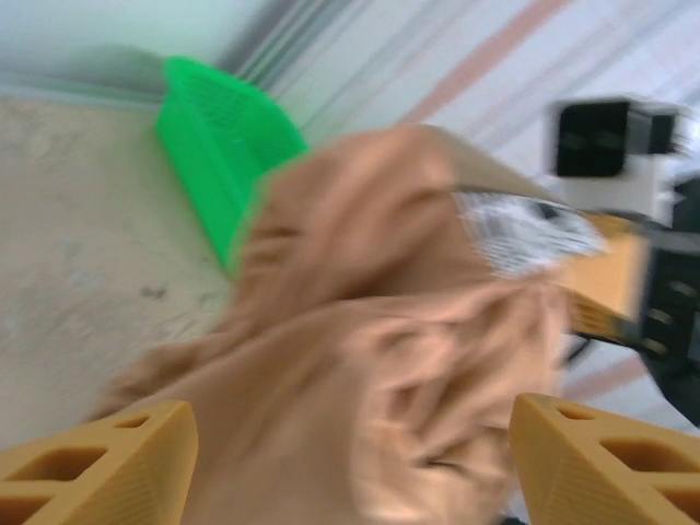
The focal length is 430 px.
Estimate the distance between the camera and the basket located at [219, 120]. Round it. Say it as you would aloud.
twenty-nine inches
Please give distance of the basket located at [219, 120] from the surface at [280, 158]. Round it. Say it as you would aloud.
five inches
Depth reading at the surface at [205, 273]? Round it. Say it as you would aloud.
twenty-one inches
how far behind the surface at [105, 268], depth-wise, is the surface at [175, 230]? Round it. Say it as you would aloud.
four inches
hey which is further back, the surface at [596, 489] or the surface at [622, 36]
the surface at [622, 36]
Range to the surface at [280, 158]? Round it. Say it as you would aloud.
thirty inches
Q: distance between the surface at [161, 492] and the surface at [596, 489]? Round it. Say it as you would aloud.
three inches
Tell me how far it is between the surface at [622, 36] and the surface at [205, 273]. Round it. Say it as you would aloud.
twenty-five inches
